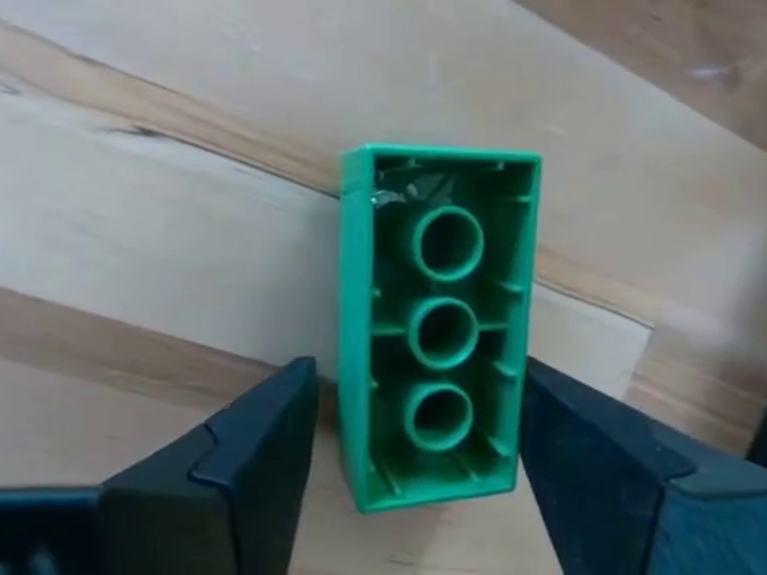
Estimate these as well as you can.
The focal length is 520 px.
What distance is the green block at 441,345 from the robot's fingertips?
~1.6 centimetres
